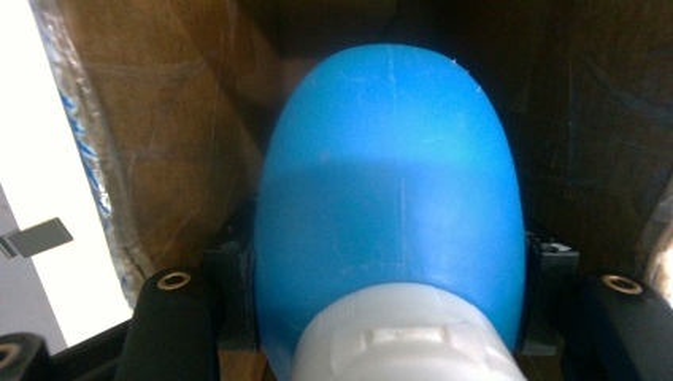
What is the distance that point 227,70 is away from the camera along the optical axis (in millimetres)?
108

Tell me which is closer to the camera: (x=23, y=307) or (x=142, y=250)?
(x=142, y=250)

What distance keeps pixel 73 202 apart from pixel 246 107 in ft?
0.656

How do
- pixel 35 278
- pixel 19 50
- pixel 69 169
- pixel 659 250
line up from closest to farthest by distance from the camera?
pixel 659 250, pixel 19 50, pixel 69 169, pixel 35 278

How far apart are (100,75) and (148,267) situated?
1.29 inches

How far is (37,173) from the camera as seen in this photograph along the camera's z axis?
0.239 m

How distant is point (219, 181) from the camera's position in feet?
0.302

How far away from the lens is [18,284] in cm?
27.4

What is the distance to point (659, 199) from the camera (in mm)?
60

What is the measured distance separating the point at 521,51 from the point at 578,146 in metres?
0.041

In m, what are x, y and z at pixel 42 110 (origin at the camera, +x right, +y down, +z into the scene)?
(-0.192, -0.052, 0.223)

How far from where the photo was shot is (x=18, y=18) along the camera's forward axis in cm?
20.3

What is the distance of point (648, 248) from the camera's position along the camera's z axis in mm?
63

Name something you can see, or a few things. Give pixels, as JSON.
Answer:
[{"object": "blue bottle", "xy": [389, 197]}, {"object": "white cap", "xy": [405, 340]}]

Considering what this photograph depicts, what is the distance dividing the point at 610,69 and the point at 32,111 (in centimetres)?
29.9

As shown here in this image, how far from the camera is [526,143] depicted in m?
0.104

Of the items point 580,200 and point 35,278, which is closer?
point 580,200

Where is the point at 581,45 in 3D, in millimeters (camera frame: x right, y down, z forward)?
(58, -34, 80)
